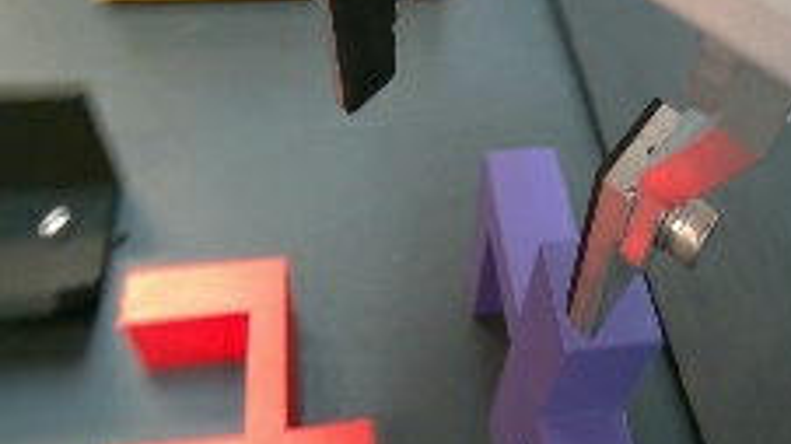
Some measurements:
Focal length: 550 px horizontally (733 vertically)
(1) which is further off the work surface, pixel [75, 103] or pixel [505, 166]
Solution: pixel [505, 166]
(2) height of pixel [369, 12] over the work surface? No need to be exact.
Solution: ~13 centimetres
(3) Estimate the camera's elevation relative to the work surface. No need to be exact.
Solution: ~23 centimetres
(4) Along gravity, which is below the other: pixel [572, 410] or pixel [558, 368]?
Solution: pixel [572, 410]
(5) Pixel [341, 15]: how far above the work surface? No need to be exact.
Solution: ~14 centimetres
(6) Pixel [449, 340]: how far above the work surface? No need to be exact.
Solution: ~0 centimetres
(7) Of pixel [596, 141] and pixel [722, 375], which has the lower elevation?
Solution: pixel [596, 141]
